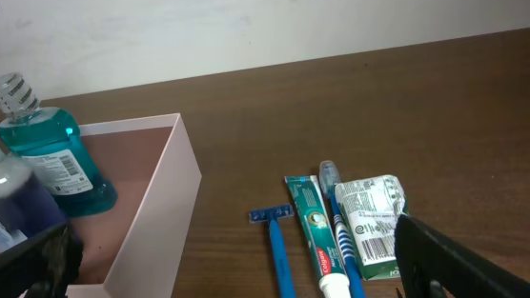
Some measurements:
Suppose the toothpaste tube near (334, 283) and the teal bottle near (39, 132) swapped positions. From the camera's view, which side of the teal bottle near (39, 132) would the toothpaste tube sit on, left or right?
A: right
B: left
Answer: B: left
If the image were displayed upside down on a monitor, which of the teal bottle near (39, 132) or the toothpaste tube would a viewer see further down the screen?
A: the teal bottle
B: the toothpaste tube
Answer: A: the teal bottle
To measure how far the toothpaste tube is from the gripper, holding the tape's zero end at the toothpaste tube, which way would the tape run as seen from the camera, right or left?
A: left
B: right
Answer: A: left
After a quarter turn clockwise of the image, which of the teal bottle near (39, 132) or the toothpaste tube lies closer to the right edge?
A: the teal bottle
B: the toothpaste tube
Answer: A: the teal bottle
